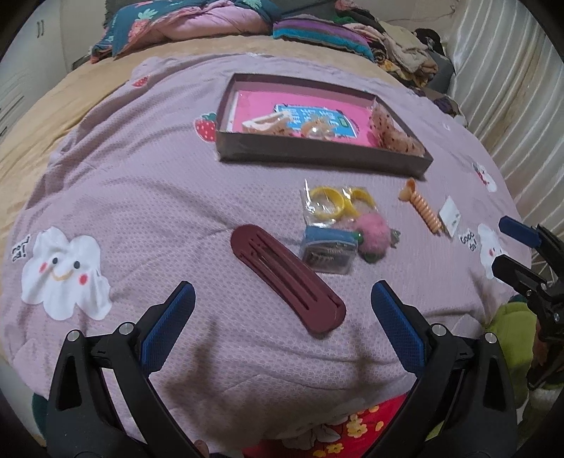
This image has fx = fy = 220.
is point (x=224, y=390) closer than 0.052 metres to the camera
No
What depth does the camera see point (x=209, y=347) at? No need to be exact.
0.13 metres
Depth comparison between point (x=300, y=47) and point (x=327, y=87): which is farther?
Point (x=300, y=47)
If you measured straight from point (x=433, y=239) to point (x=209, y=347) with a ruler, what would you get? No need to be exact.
0.26 metres
